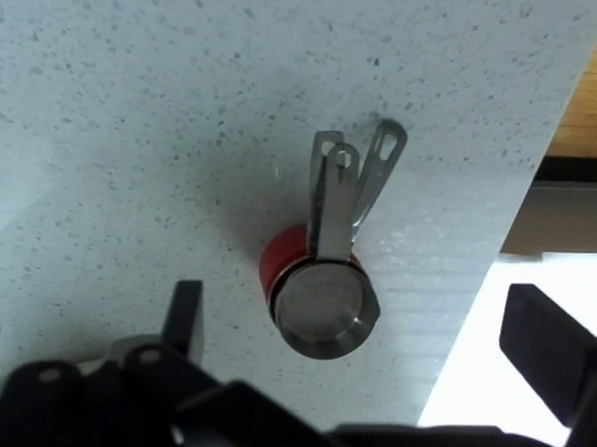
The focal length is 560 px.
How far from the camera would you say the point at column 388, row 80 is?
298 millimetres
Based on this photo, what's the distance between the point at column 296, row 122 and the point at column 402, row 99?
57 millimetres
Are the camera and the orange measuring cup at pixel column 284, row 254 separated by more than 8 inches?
yep
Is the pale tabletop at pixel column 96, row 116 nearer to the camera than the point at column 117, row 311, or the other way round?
the pale tabletop at pixel column 96, row 116
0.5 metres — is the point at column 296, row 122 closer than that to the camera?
yep
